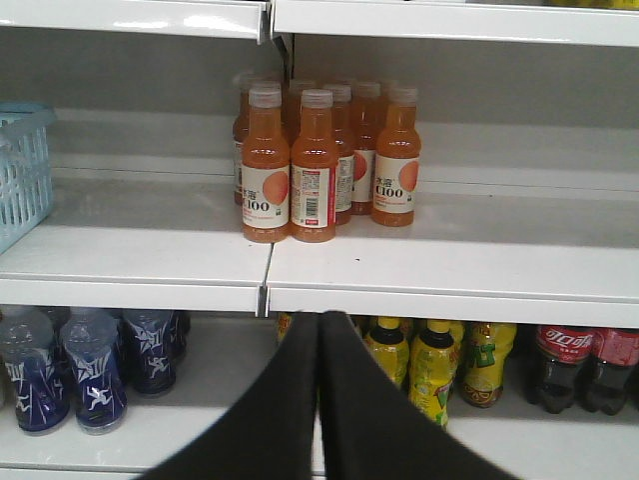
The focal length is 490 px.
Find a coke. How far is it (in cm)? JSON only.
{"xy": [562, 350], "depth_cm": 75.3}
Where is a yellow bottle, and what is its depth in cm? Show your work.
Pixel: (433, 362)
Edge pixels: (411, 372), (454, 374)
Apparent size = √((454 − 411)² + (374 − 372)²) = 43 px
Physical size ≈ 6.1 cm
Distance = focal length × physical size / apparent size = 490 × 6.1 / 43 = 69.5 cm
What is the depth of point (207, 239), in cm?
67.0
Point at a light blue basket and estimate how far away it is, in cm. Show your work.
Pixel: (25, 167)
Edge pixels: (27, 104), (27, 231)
Apparent size = 231 − 104 = 127 px
Physical size ≈ 17.4 cm
Distance = focal length × physical size / apparent size = 490 × 17.4 / 127 = 67.1 cm
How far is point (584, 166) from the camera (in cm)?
85.5
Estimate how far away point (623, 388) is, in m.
0.779
